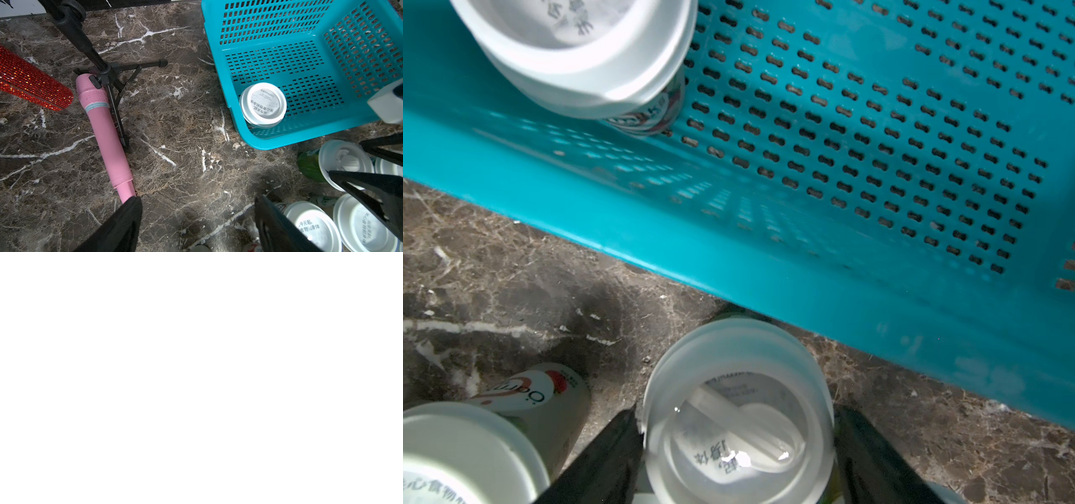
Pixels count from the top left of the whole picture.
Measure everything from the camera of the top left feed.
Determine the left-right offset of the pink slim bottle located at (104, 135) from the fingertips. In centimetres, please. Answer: left: 15.8cm
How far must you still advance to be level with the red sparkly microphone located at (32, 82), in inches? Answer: 4.3in
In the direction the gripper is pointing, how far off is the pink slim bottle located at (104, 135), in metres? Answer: 0.143m
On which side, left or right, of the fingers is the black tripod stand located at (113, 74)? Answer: left
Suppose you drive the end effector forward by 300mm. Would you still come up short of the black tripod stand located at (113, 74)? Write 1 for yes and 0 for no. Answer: 0
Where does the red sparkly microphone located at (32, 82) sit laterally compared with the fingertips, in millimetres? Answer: left: 198mm
